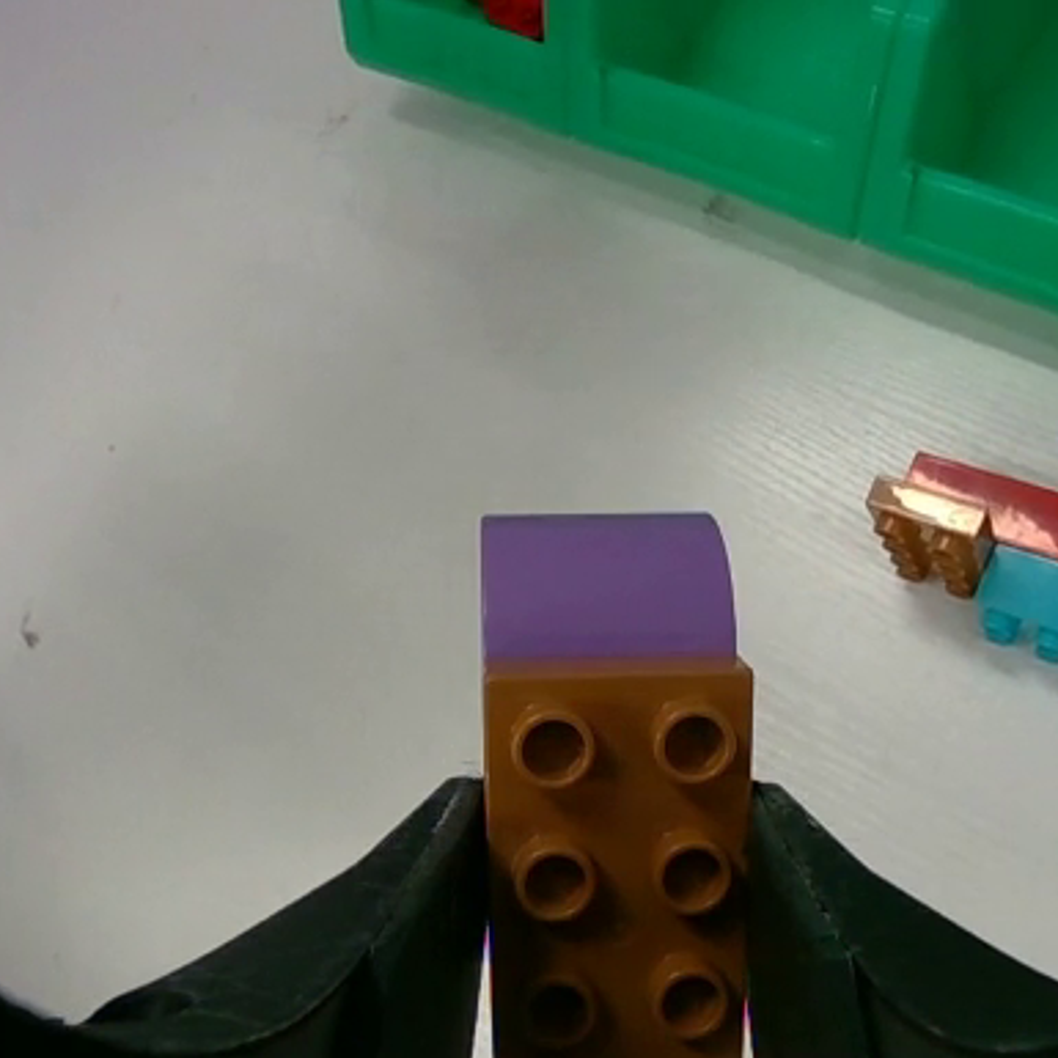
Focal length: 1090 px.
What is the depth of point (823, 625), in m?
0.357
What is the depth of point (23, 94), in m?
0.567
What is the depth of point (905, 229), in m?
0.333
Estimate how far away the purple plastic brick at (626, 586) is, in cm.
14.1
